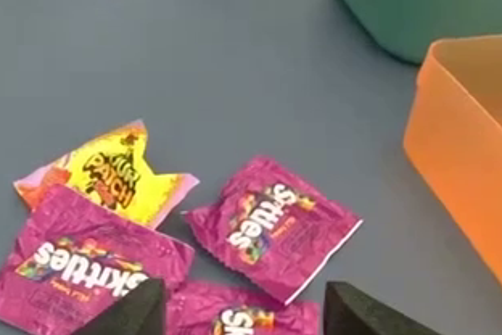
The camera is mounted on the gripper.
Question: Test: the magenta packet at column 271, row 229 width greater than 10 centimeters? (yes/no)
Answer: No

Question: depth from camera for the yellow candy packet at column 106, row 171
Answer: Estimated at 27.6 centimeters.

